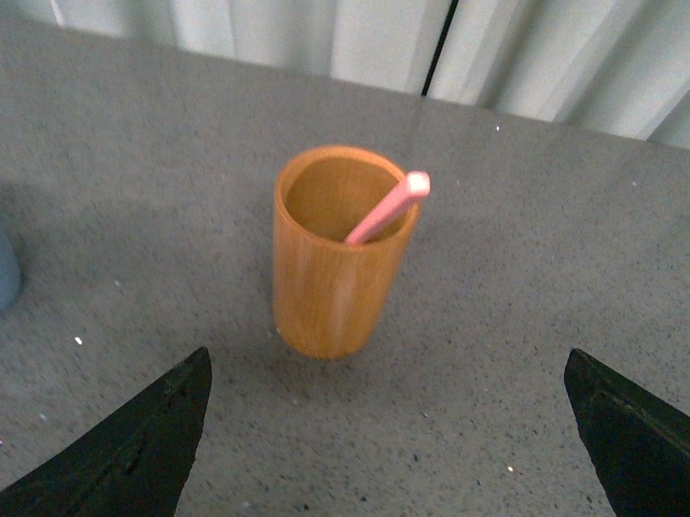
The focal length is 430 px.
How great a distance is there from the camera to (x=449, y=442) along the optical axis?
0.286 meters

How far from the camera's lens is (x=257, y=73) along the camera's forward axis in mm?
521

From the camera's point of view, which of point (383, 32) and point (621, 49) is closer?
point (383, 32)

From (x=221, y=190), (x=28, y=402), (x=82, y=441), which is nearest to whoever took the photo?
(x=82, y=441)

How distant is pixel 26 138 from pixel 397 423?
0.419 meters

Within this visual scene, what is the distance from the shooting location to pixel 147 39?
0.551 meters

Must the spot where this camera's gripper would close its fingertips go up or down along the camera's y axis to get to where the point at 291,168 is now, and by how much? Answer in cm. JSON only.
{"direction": "up", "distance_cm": 7.7}

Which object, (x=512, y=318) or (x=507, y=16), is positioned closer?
(x=512, y=318)

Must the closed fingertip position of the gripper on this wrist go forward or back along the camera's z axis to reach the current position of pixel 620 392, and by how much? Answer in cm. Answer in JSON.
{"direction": "back", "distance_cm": 1.9}

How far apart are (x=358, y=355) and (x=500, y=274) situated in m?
0.159

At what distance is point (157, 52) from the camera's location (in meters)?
0.518

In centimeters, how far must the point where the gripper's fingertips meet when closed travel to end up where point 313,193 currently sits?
18.1

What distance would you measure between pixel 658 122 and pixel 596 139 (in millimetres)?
82

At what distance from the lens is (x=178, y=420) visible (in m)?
0.084

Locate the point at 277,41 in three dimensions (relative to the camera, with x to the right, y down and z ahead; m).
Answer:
(-0.084, -0.274, 0.525)

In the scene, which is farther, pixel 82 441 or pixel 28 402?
pixel 28 402

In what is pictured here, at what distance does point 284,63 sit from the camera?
0.550 m

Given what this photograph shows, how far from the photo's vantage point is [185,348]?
0.984 ft

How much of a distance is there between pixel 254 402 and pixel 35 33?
52.6cm

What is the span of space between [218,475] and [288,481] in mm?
42

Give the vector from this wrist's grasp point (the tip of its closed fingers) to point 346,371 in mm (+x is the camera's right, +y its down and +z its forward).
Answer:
(-7, 54, 206)

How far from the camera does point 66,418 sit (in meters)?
0.260

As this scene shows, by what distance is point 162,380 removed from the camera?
0.086 m

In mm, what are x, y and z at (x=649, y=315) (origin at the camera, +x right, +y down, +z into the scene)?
(272, 46, 381)

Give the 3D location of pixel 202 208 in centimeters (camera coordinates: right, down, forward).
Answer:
(-12.7, -4.9, 38.0)

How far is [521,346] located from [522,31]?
0.383 m

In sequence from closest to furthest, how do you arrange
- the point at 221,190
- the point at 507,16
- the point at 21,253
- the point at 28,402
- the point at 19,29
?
the point at 28,402 < the point at 21,253 < the point at 221,190 < the point at 507,16 < the point at 19,29
